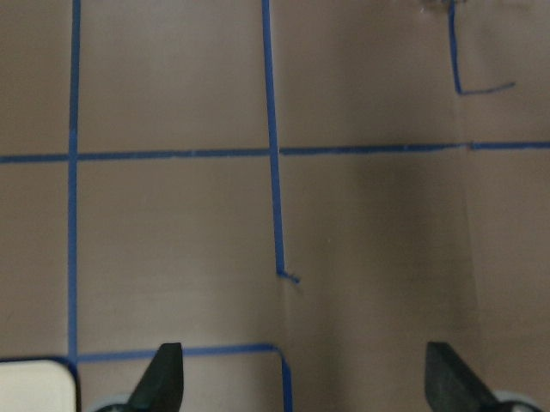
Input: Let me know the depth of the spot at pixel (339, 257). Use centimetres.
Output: Approximately 48.1 cm.
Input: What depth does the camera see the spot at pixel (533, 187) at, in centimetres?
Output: 48.8 cm or so.
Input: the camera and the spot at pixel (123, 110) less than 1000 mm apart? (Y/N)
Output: Y
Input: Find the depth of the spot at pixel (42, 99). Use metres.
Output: Roughly 0.465 m from the viewpoint.
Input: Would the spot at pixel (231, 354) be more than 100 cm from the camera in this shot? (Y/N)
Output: N
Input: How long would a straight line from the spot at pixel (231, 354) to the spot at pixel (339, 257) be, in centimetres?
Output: About 17.2 cm apart.
